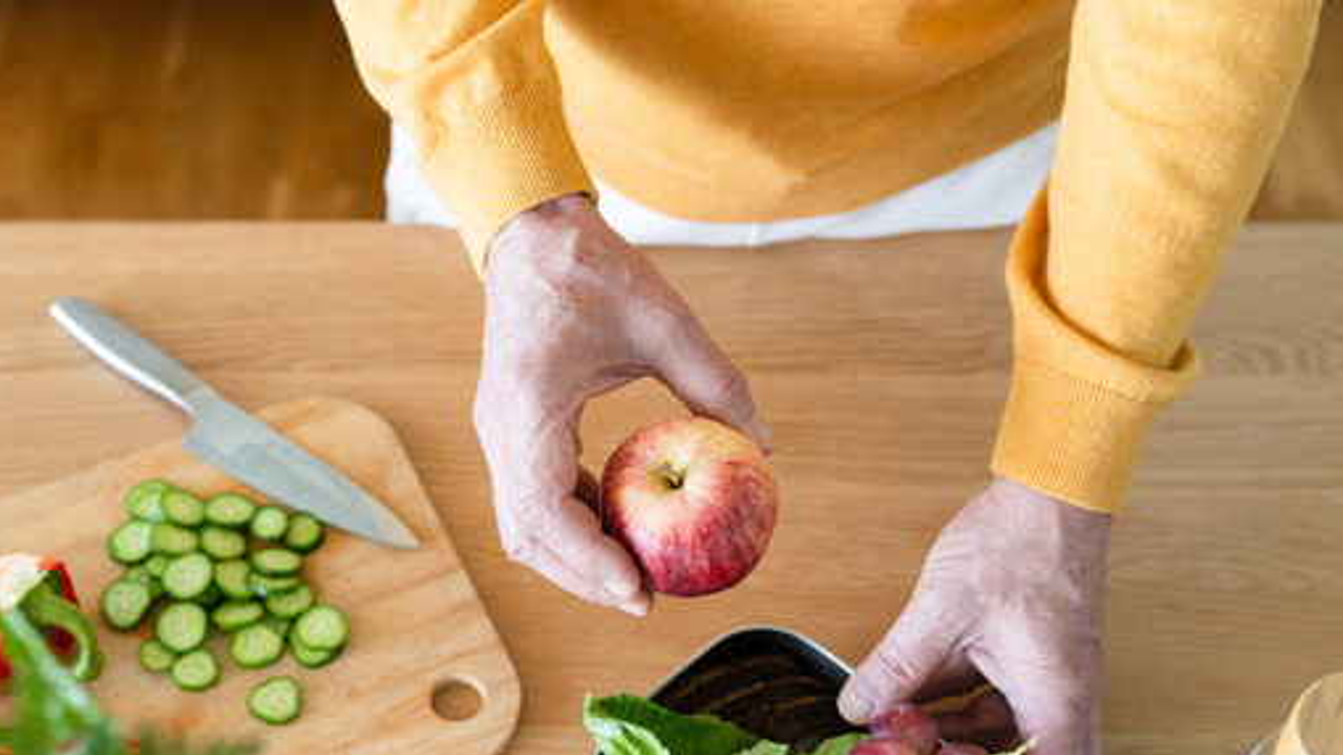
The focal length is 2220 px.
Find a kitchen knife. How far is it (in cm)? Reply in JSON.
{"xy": [233, 431], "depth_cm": 106.2}
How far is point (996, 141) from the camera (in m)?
1.175
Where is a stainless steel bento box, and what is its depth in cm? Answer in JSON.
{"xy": [798, 716], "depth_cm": 94.2}
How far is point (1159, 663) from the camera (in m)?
1.015
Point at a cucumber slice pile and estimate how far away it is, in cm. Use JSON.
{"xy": [220, 590], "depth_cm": 99.3}
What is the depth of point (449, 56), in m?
1.013
